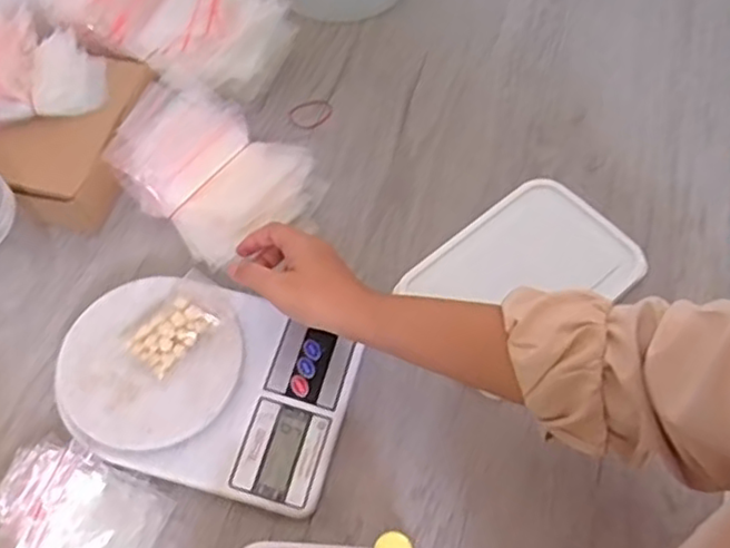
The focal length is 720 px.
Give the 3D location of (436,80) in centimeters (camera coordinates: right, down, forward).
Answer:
(6.7, -18.1, 67.4)

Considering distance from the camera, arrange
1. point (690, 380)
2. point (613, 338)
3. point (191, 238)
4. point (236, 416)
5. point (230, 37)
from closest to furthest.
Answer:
point (690, 380)
point (613, 338)
point (236, 416)
point (191, 238)
point (230, 37)

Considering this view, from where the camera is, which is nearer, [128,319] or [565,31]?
[128,319]

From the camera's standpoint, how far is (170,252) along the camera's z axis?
60.3 centimetres

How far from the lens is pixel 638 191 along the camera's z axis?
0.64 metres

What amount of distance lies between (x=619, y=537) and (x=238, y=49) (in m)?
0.51

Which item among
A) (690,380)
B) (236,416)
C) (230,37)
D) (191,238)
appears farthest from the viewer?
(230,37)

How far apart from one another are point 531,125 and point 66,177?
0.41m

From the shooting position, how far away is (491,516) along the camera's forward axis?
0.49m

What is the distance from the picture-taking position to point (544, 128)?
66.7 cm

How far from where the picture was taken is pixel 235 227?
58.2 centimetres

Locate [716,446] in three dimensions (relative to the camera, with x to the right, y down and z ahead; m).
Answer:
(0.164, 0.080, 0.336)

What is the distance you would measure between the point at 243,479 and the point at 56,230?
0.945ft

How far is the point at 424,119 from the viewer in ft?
2.18

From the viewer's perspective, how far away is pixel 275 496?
0.50m

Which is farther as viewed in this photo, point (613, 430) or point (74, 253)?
point (74, 253)

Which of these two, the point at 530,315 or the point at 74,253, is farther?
the point at 74,253

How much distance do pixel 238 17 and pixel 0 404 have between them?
397mm

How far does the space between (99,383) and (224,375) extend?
0.09 metres

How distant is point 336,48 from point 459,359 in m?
0.40

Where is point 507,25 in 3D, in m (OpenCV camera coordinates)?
(0.144, -0.251, 0.726)

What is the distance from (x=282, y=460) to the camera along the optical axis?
508 millimetres

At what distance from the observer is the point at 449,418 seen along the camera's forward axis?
20.82 inches
